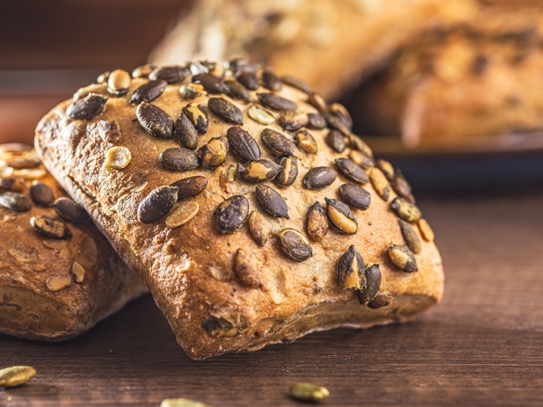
Question: How far away from the viewer does pixel 346,195 sit in cm? A rough figure will do.
Answer: 28

Question: Is the separation between the seeded bread roll at 242,204 and the camera under 10 cm?
Answer: No

Question: Distance of pixel 372,226 from the lens in cm? A rough figure will do.
Answer: 28

Question: distance camera pixel 22,265
(Unit: cm) A rough figure will do.
Answer: 28

